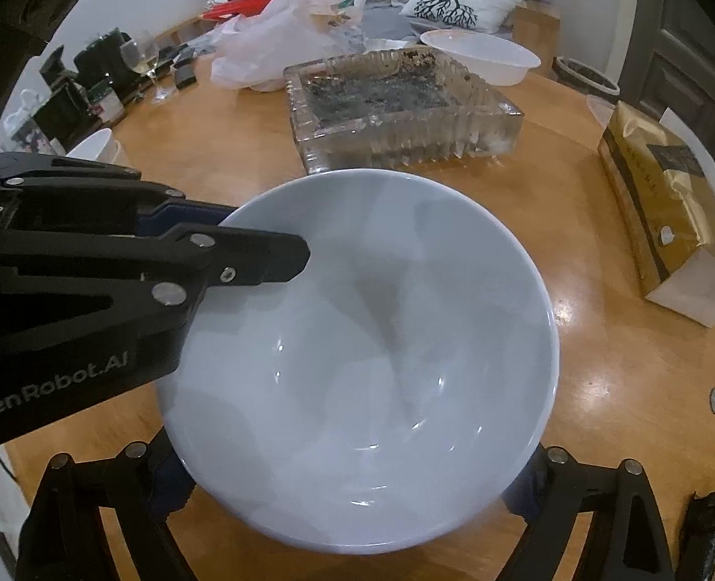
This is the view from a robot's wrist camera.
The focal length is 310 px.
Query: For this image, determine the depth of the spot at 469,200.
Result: About 10 centimetres from the camera.
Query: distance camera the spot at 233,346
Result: Maybe 11 centimetres.
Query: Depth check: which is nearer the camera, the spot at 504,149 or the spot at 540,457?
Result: Should be the spot at 540,457.
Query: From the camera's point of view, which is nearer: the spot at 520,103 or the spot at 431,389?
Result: The nearer one is the spot at 431,389.
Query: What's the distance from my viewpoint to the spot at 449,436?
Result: I'd say 9 centimetres.
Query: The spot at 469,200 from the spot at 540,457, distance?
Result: It's about 8 centimetres.
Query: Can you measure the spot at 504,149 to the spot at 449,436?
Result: Close to 19 centimetres.
